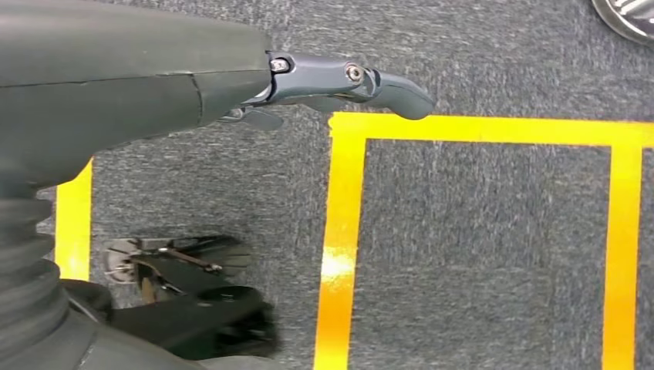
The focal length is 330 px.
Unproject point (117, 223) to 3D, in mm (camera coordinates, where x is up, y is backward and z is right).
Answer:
(-54, -439, -279)

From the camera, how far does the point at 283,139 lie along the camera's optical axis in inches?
16.69

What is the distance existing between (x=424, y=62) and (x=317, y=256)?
0.956 ft

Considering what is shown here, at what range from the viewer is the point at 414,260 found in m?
0.448

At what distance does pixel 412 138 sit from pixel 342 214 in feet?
0.441

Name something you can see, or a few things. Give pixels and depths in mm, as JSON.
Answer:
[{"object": "yellow tape rectangle", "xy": [344, 230], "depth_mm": 441}]

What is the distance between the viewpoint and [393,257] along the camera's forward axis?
1.466ft

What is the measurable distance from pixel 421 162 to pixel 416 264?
137mm

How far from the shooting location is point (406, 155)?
43.1 centimetres

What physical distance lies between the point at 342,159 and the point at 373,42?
0.520 ft

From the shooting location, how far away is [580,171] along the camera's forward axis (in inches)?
17.03

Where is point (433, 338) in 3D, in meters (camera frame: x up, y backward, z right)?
(-0.219, -0.463, 0.148)

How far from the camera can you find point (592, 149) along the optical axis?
1.410 ft

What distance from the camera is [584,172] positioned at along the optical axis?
433mm

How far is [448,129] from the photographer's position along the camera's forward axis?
1.406 feet
